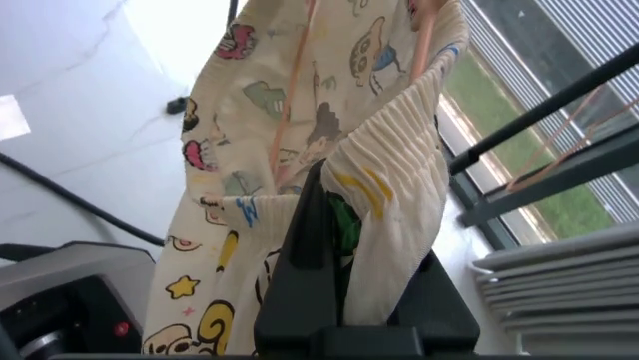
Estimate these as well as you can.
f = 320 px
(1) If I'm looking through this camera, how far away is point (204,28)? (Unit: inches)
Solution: I'd estimate 49.1 in.
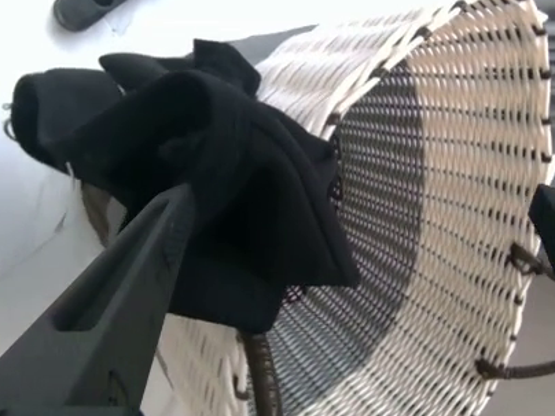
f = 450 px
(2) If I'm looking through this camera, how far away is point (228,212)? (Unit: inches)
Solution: I'd estimate 8.3 in.
